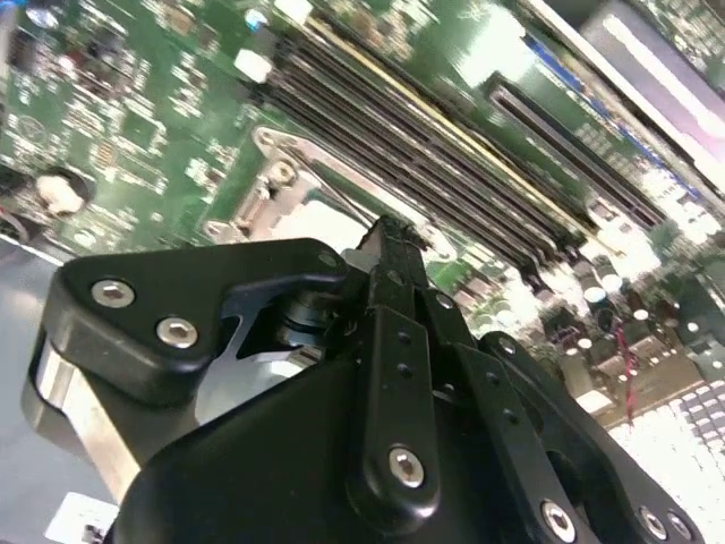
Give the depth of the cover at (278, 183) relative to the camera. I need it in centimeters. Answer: 18.8
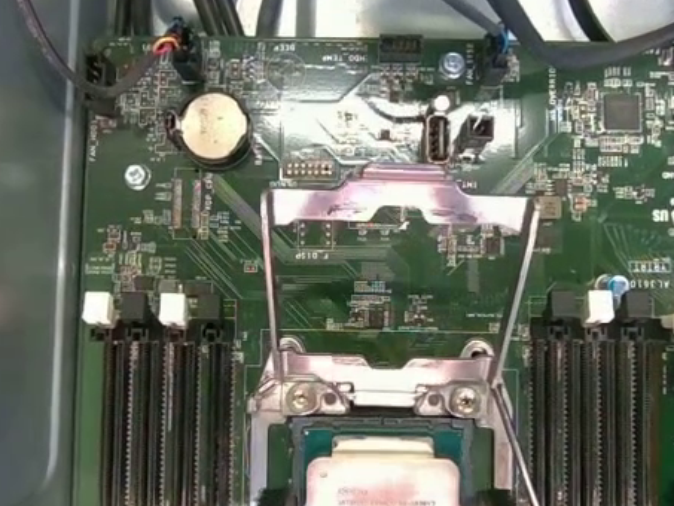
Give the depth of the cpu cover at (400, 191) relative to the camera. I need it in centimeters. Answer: 12.6
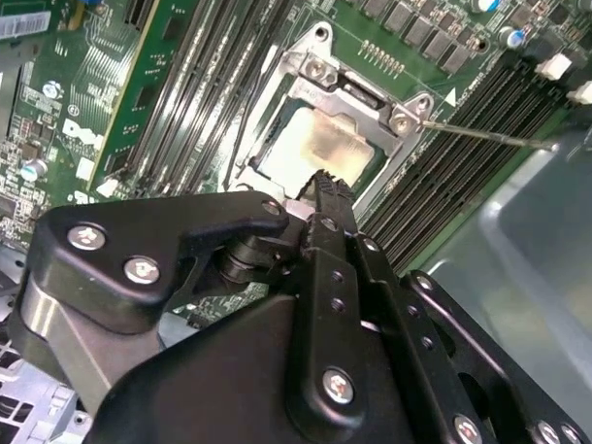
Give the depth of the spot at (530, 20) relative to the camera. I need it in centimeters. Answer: 15.7
